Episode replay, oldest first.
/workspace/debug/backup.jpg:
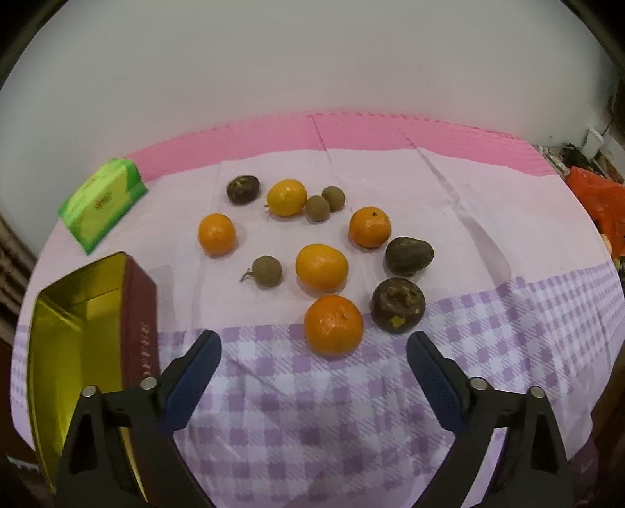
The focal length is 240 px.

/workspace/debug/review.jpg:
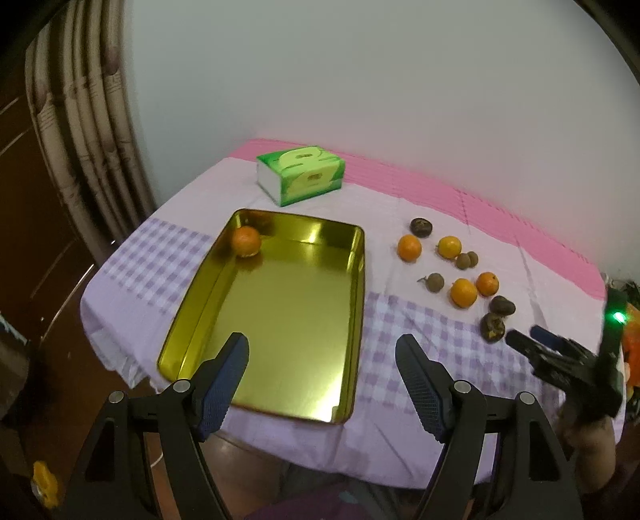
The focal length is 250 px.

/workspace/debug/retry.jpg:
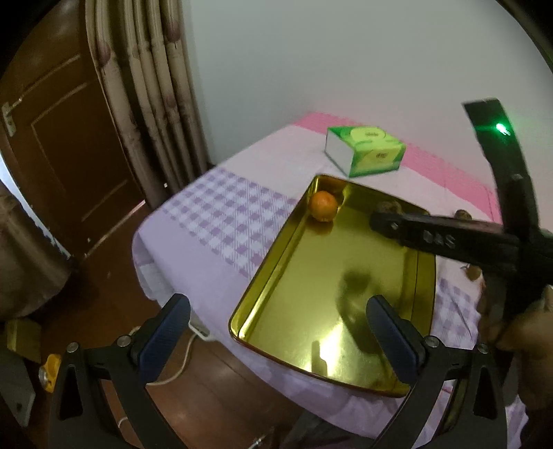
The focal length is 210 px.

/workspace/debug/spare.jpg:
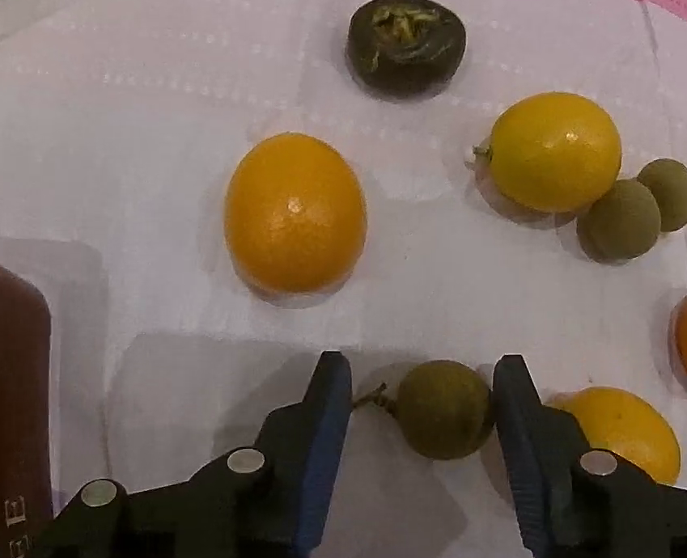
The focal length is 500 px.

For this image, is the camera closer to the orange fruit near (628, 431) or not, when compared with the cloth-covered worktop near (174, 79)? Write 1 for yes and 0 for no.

1

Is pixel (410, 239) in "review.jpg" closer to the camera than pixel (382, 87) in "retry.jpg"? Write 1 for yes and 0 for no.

1

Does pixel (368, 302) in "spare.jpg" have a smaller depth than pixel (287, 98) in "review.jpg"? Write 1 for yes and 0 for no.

1

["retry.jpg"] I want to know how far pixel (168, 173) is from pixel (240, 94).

554 mm.

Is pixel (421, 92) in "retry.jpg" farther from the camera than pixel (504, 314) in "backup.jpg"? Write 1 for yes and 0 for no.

1

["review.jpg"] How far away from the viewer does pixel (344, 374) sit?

236 mm.

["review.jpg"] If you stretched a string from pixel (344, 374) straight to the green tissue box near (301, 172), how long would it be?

307 mm.

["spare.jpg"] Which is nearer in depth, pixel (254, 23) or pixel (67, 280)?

Pixel (67, 280).

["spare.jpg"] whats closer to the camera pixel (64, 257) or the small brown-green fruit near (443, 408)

The small brown-green fruit near (443, 408).

